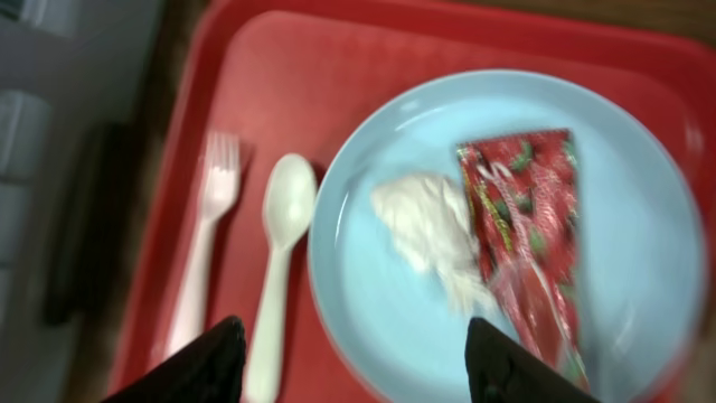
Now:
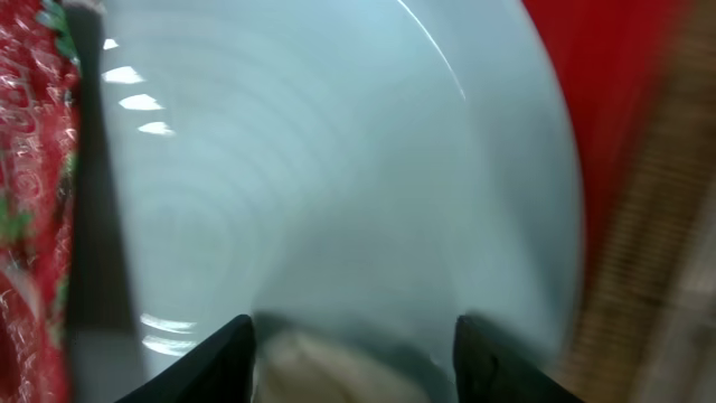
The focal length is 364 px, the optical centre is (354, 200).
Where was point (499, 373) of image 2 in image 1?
on the gripper
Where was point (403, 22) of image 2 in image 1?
[613, 142]
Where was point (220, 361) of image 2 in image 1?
on the gripper
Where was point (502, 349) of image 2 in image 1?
on the gripper
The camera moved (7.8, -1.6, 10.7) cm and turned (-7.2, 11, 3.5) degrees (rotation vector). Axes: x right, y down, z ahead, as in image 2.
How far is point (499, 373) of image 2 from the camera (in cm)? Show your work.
Match in image 1: it moves with the camera, so can't triangulate
Depth by eye ≈ 6.7 cm
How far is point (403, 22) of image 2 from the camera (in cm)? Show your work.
Match in image 1: (613, 142)
Lens distortion: small
With the camera's turn undone = (613, 142) rotated by (7.2, -11, -3.5) degrees = (520, 90)
Parallax in x = 520 − 403 = 117 px
Pixels from centre = 520 − 354 = 166 px
Depth = (focal length × move right − pixels from centre × move ahead) / parallax = (364 × 7.8 − 166 × 10.7) / 117 = (2839.2 − 1776.2) / 117 = 1063 / 117 = 9.1 cm
